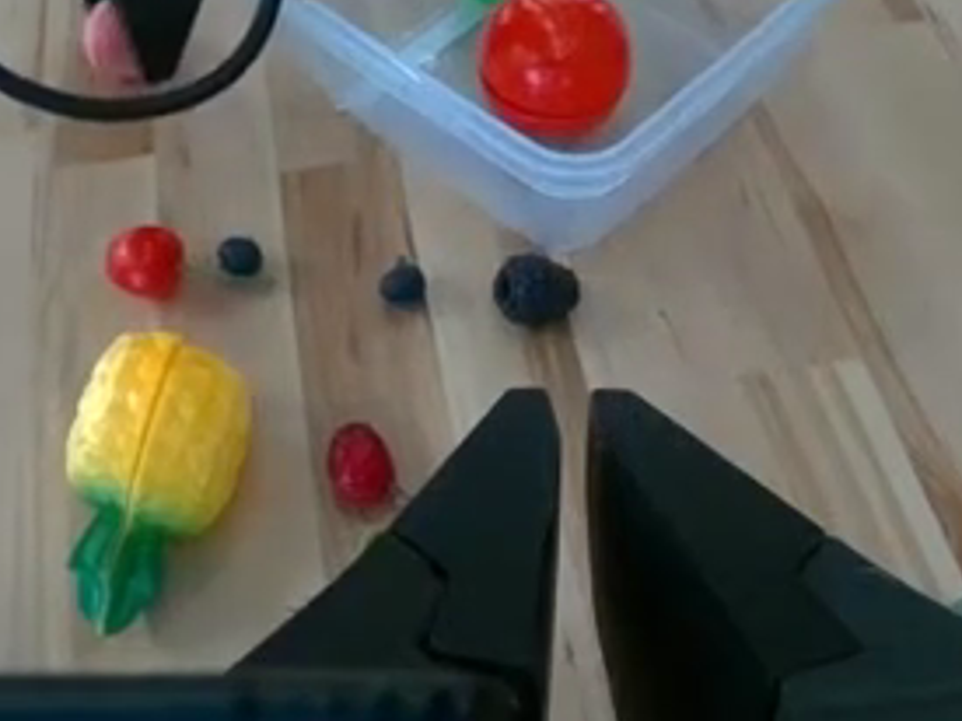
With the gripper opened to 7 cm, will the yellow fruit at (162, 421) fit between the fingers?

Yes.

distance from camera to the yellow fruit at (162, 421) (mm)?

306 mm.

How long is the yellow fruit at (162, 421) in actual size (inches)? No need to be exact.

3 in.

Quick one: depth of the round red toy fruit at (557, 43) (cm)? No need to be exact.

38 cm.

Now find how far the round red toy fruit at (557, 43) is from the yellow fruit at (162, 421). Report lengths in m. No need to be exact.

0.18 m.

